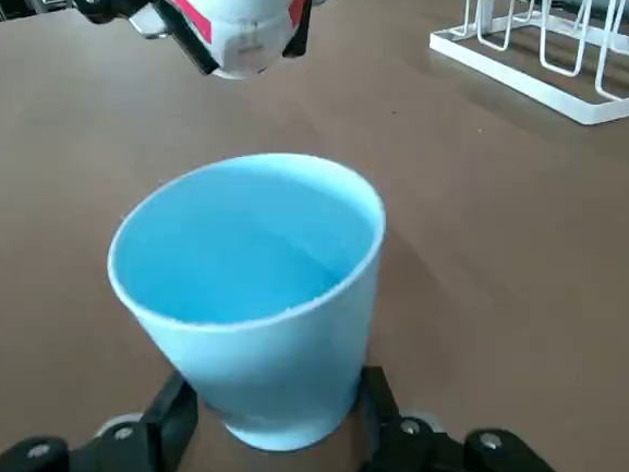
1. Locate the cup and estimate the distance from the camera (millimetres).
[249, 298], 171 millimetres
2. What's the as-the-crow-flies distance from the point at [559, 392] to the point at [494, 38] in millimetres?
402 millimetres
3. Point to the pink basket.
not found
